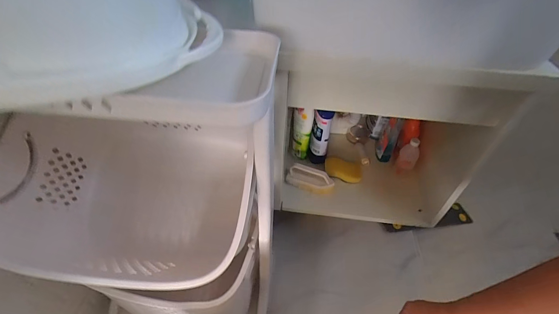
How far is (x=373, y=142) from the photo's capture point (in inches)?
36.67

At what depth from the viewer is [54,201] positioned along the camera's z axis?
0.504 metres

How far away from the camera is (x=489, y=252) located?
0.998 metres

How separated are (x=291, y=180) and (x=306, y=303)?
1.247 feet

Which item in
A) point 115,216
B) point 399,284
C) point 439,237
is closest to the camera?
point 115,216

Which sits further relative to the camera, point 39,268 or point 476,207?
point 476,207

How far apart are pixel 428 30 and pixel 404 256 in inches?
31.89

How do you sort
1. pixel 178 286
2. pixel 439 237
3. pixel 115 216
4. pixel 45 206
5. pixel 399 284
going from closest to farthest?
pixel 178 286, pixel 45 206, pixel 115 216, pixel 399 284, pixel 439 237

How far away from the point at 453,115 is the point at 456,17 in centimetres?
18.3

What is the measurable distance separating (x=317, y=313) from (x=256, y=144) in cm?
65.9

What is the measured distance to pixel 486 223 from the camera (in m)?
1.081

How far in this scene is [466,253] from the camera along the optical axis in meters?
0.984

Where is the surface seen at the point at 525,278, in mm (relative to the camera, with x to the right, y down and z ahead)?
(322, 159, 361)

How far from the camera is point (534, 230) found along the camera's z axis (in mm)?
1088

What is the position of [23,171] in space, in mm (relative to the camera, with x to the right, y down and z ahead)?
(-410, 23, 443)

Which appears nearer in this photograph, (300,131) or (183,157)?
(183,157)

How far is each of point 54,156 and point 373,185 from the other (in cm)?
76.3

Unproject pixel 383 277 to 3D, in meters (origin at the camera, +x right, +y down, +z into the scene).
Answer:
(0.349, 0.403, 0.923)

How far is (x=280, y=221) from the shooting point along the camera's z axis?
0.968m

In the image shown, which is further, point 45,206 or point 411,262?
point 411,262

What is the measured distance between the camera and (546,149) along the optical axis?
1.044 m

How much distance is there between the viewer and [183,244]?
0.555 metres

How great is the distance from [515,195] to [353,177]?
2.482ft
